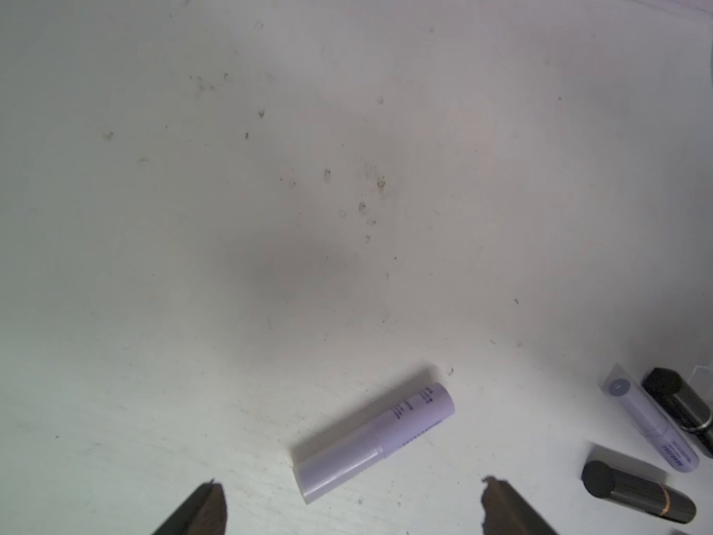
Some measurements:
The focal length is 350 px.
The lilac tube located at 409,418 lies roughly 7.5 cm from the fingertips.
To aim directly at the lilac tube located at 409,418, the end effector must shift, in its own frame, down.
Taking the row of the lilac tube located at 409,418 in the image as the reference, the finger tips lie below it.
